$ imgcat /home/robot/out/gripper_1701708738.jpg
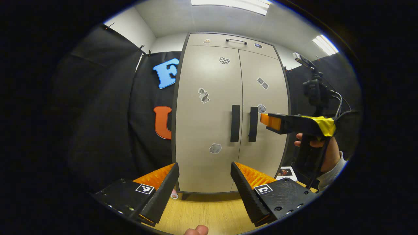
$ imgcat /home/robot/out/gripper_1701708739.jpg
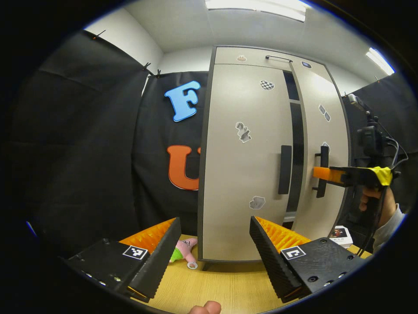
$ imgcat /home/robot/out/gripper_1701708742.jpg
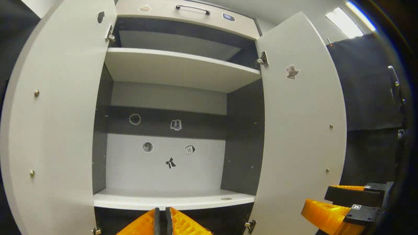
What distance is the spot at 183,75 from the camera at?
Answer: roughly 20.3 in
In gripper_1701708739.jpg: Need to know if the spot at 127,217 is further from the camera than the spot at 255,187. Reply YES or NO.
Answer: YES
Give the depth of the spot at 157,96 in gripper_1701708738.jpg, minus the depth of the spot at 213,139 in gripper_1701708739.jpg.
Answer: 16.3 in
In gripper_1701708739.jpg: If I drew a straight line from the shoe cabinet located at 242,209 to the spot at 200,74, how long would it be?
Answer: roughly 39.3 in
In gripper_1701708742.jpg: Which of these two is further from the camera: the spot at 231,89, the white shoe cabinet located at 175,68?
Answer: the spot at 231,89
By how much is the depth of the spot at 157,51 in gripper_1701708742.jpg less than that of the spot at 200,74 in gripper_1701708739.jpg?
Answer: 18.9 in
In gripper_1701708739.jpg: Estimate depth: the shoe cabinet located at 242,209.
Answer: roughly 13.5 in
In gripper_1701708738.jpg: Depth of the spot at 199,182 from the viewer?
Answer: roughly 14.2 in
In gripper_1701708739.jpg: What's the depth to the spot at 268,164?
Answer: roughly 13.3 in
